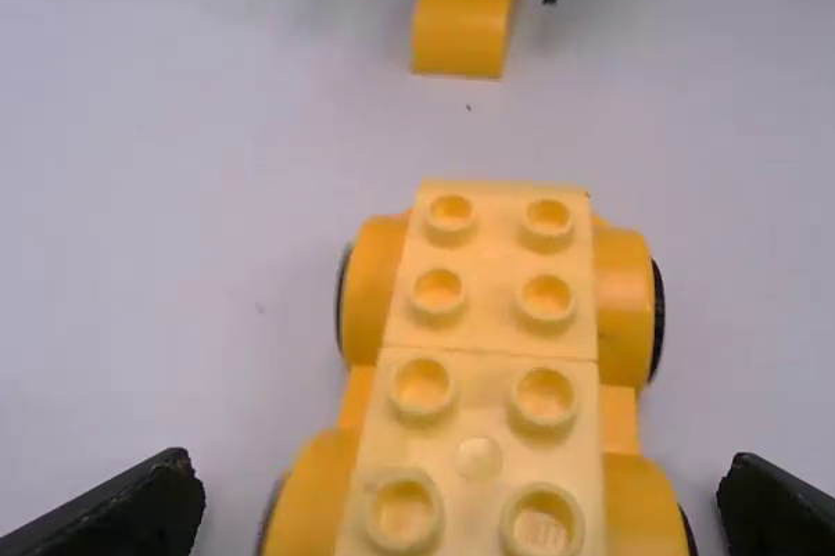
Please report the left/right offset of the yellow-orange block located at (494, 273) from the gripper. A rough figure will do.
Close to 6 millimeters right.
What is the projected distance from the fingertips to the yellow-orange block located at (494, 273) along the approach direction? A rough figure will do.
Approximately 11 millimeters.
